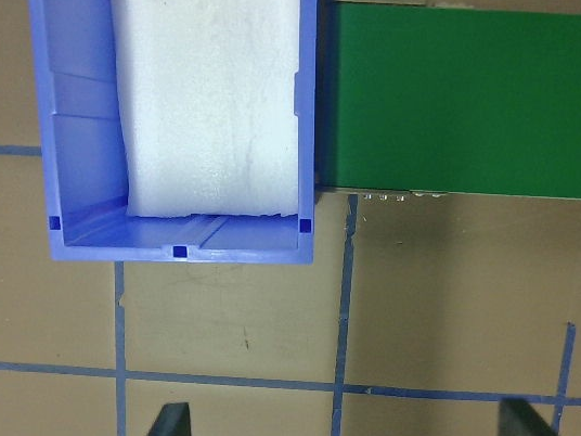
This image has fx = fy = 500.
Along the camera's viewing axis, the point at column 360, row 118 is 0.426 metres out.
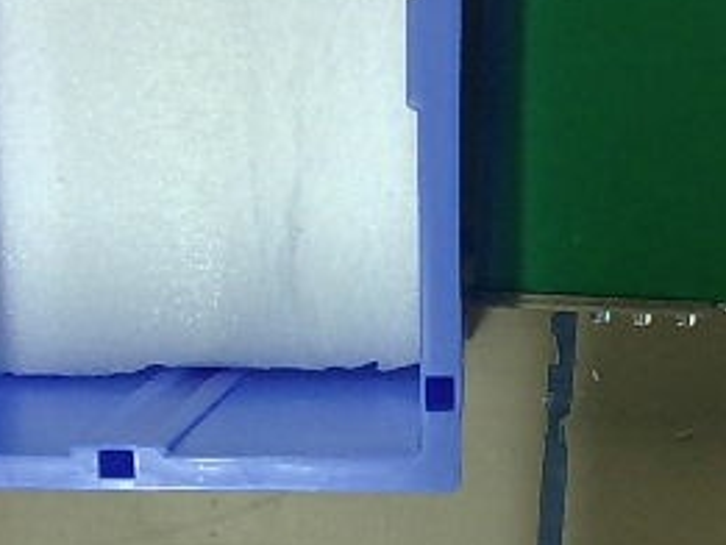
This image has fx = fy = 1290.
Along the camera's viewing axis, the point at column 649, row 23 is 0.422 metres out.
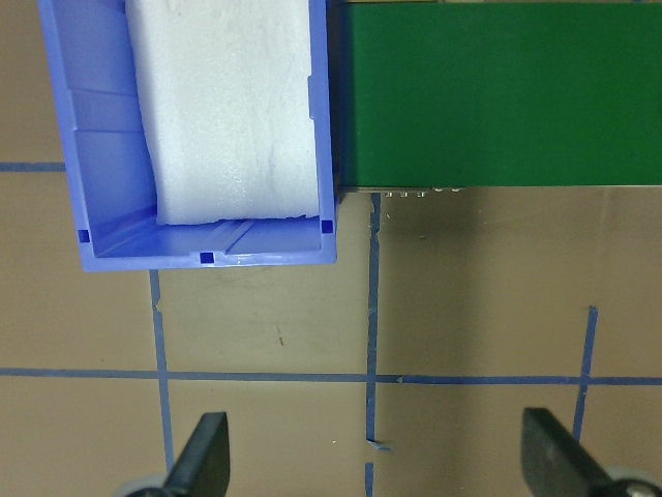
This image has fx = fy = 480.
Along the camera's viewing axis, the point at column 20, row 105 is 0.487 metres out.
